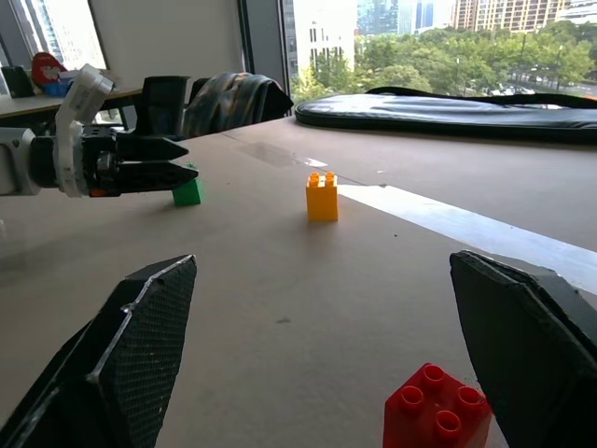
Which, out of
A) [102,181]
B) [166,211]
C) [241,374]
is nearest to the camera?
[241,374]

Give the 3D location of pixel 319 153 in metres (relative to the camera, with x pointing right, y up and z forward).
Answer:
(0.044, 0.115, 0.589)

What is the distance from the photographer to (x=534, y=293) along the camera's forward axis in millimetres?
72

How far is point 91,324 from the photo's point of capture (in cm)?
6.6

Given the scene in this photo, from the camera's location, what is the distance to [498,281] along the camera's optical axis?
0.254 ft

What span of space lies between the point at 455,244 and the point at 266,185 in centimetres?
25.0

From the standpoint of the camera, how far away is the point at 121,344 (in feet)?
0.207

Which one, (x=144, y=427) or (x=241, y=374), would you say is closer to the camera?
(x=144, y=427)

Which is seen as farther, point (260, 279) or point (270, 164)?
point (270, 164)

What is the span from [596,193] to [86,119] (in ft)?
1.667

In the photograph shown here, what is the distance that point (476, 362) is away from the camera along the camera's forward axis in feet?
0.282

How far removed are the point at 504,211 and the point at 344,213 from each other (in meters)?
0.154

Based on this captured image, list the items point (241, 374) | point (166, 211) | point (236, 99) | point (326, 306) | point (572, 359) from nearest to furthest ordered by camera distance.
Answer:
point (572, 359)
point (241, 374)
point (326, 306)
point (166, 211)
point (236, 99)

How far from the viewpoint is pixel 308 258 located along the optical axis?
319 mm

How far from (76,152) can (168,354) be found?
1.086ft

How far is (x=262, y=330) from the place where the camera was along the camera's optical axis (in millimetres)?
244

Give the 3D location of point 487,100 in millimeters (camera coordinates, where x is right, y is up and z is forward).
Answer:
(393, 253, 738)

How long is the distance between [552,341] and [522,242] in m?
0.284

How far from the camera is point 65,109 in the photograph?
1.117 ft

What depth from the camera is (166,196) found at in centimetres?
48.2

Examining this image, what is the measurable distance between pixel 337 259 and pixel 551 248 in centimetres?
17.1

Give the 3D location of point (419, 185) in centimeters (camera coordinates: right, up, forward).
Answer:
(15.1, 4.8, 43.7)

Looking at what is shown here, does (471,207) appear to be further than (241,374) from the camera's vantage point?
Yes
